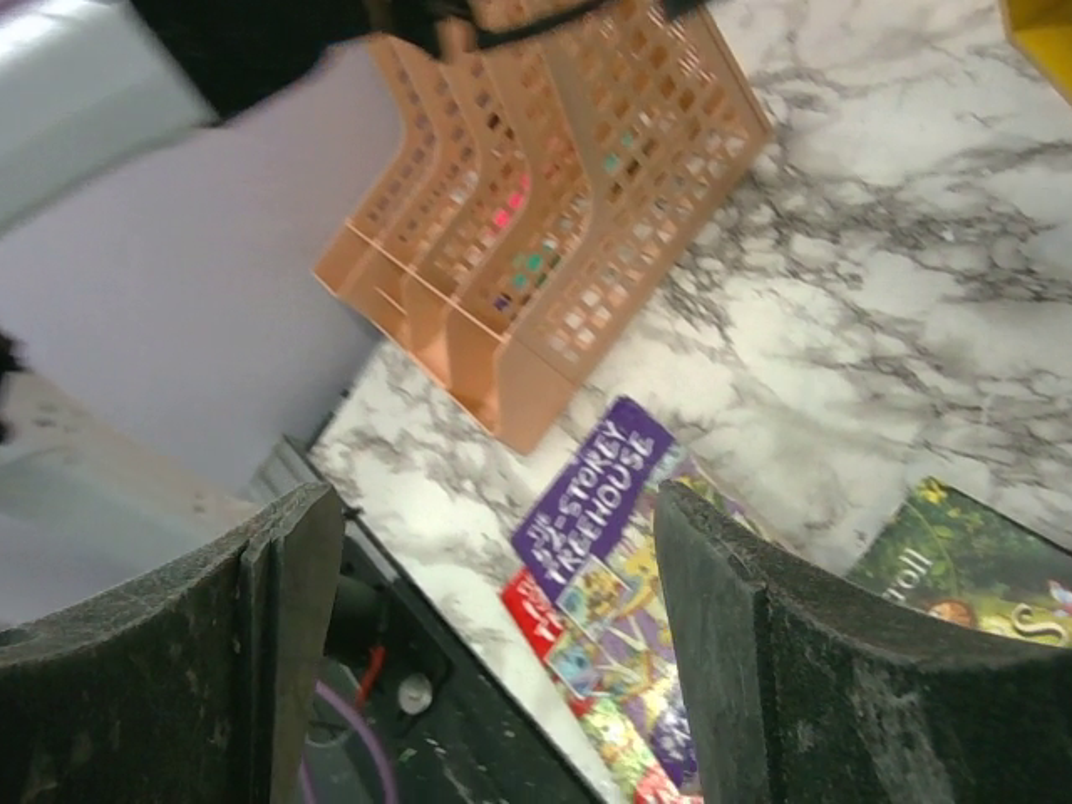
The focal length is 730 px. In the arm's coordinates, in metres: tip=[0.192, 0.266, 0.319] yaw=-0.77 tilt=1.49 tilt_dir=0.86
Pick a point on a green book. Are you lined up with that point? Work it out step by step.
Green book: at (957, 561)
Where the gripper would land if it went straight down: (880, 725)
Offset right in the picture ≈ 0.064 m
Offset up in the picture ≈ 0.039 m
Picture right, in the arm's axes = (cos(yaw), sin(yaw)) = (cos(-0.77), sin(-0.77)) = (0.718, -0.696)
Picture up, in the arm's axes = (-sin(yaw), cos(yaw)) = (0.696, 0.718)
Move = offset right * picture right + offset up * picture up = 0.064 * (0.718, -0.696) + 0.039 * (0.696, 0.718) = (0.073, -0.017) m
Goal = tip + move = (0.192, 0.266) + (0.073, -0.017) = (0.265, 0.249) m
Length of the move = sqrt(0.073^2 + (-0.017)^2) = 0.075 m
Lined up (within 0.02 m)? 0.075 >= 0.02, so no
